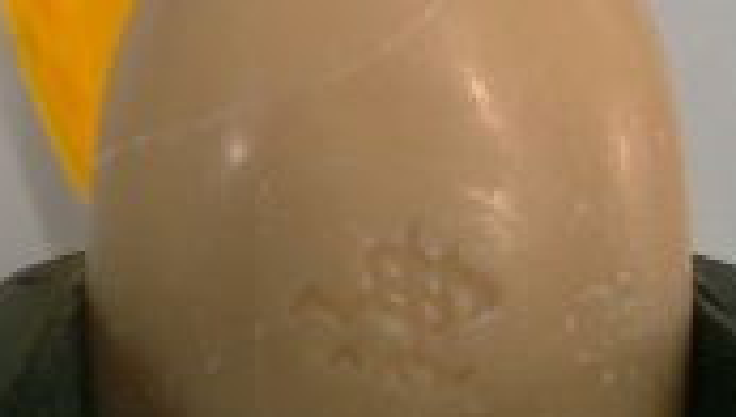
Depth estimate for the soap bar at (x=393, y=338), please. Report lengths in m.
0.07 meters
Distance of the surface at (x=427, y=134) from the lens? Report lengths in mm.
69 millimeters
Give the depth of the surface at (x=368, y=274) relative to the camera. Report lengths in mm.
69 millimeters
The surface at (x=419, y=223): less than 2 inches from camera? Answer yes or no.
no
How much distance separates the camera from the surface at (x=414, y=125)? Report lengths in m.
0.07 meters
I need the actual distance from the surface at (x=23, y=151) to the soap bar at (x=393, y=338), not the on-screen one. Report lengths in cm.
13 centimeters
